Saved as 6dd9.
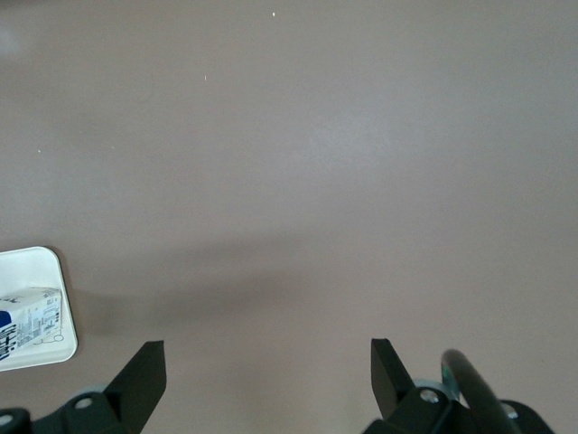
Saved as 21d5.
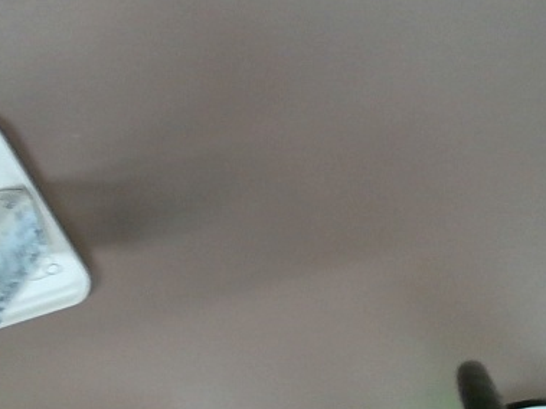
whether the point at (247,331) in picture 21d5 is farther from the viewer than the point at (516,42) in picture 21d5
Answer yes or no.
yes
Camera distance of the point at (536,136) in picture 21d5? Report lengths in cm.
approximately 48.2 centimeters
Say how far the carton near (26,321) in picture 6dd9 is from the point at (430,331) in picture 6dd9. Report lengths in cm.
approximately 68.0 centimeters
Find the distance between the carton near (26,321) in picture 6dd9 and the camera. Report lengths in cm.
approximately 55.4 centimeters
